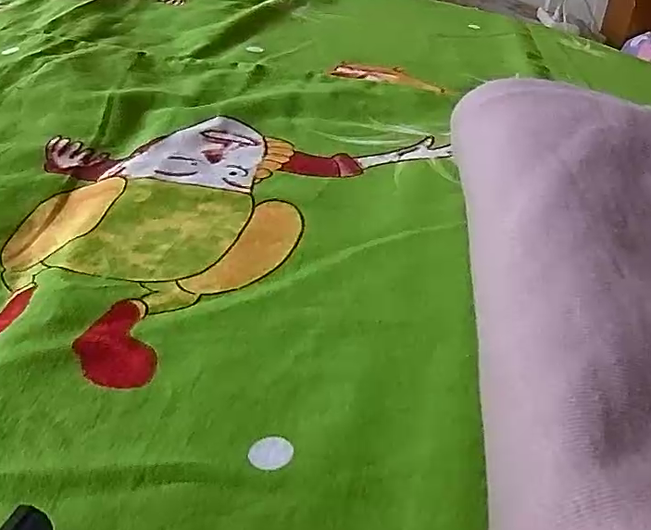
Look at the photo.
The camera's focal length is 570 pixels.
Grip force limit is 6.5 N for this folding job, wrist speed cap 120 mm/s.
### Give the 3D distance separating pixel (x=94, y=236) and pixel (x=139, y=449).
0.077 m

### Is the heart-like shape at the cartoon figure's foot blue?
No, it's red.

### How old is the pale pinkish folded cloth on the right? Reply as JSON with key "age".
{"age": "can't tell from the photo"}

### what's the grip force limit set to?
6.5 N

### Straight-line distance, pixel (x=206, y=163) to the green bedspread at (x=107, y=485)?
0.125 m

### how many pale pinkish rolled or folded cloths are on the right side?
There is one pale pinkish cloth on the right.

